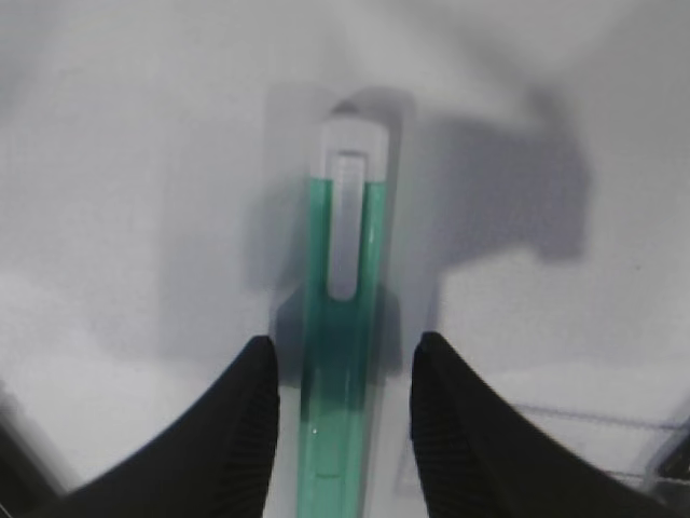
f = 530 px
[INFO] the knife at column 340, row 357 fingertip range: 0.7 centimetres
